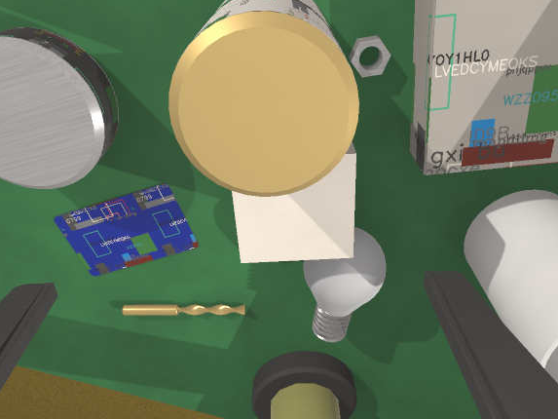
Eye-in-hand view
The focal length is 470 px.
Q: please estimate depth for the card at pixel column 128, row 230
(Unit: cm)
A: 32.7 centimeters
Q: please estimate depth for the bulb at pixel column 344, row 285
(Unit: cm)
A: 28.4 centimeters
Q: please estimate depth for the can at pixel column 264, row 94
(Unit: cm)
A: 15.6 centimeters
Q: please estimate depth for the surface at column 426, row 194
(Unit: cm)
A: 31.3 centimeters
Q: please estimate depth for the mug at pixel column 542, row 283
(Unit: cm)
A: 24.8 centimeters
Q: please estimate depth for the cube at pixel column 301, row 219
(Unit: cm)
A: 24.9 centimeters
